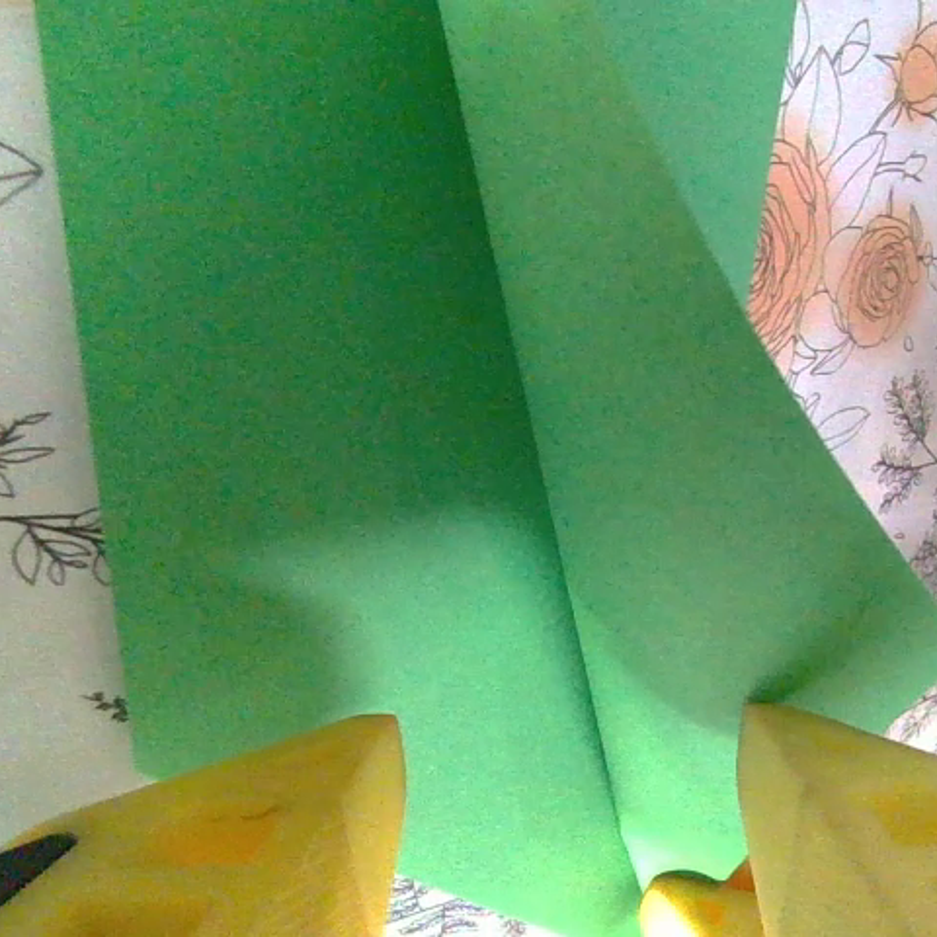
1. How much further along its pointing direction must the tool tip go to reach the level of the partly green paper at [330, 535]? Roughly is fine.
I'd say 1 centimeter.
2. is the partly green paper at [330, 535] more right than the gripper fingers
no
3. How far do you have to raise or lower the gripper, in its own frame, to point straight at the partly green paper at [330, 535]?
Go 0.023 m up.
